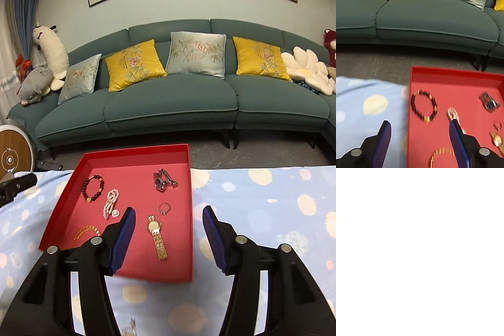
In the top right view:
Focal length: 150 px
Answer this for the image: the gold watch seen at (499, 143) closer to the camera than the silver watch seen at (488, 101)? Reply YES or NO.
YES
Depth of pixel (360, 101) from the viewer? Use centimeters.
28.8 centimeters
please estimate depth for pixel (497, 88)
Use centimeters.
35.1 centimeters
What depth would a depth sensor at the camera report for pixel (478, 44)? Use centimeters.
77.4 centimeters
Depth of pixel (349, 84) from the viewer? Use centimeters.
30.8 centimeters
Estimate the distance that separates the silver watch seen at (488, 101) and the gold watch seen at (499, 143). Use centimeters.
9.8 centimeters
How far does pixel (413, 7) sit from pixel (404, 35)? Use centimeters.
18.0 centimeters
